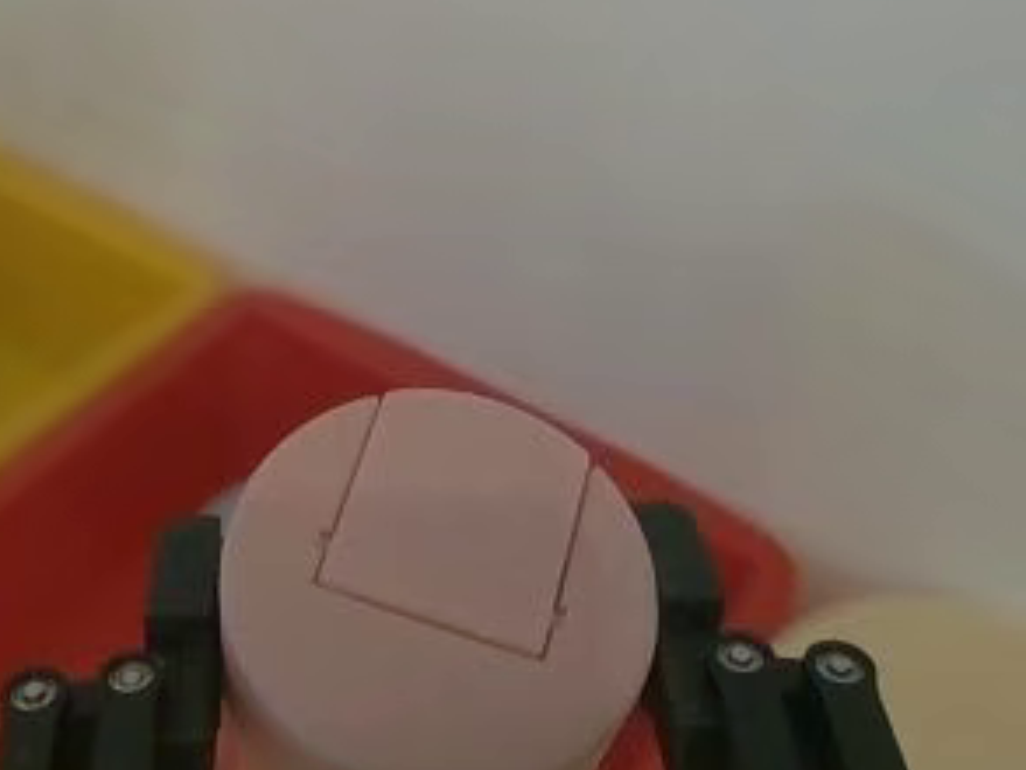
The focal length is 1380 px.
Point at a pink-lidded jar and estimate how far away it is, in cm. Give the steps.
Position in the image: (435, 565)
Endpoints: (222, 630), (653, 630)
Size in the image = 653 - 222 = 431 px
Real size ≈ 4.6 cm
Distance from the camera = focal length × real size / size in the image = 1380 × 4.6 / 431 = 14.7 cm
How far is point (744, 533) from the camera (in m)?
0.371
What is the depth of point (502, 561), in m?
0.152
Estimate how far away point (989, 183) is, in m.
0.297
